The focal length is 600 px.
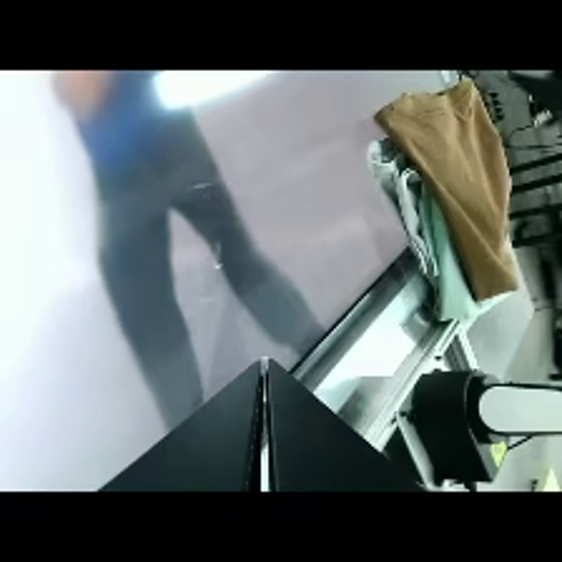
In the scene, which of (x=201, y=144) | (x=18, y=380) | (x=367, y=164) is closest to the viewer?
(x=18, y=380)

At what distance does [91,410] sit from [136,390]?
0.142 feet

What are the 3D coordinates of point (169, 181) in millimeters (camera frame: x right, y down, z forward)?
(-83, -98, 541)

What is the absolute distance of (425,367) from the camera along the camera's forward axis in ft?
2.647

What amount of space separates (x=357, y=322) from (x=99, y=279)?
0.364m

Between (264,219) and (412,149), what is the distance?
11.89 inches

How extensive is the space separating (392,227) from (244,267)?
1.024 ft

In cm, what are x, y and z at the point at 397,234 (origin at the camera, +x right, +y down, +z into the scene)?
(18.9, -7.9, 84.2)

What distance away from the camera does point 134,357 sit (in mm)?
489

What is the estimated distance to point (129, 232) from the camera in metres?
0.501

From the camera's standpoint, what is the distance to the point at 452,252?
34.16 inches

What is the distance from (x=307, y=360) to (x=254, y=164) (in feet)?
0.713

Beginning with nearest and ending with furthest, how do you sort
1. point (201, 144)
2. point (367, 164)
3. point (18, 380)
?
1. point (18, 380)
2. point (201, 144)
3. point (367, 164)

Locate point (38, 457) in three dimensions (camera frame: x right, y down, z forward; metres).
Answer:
(-0.156, 0.117, 0.420)

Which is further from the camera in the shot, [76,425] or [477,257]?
[477,257]

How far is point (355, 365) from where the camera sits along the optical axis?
0.720 meters

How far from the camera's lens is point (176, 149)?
1.811 feet

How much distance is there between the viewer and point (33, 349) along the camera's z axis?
42.7 cm

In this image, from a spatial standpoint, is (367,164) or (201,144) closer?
(201,144)

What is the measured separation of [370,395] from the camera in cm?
73.3

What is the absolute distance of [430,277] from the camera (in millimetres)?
881

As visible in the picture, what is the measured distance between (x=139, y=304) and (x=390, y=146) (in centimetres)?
48.6
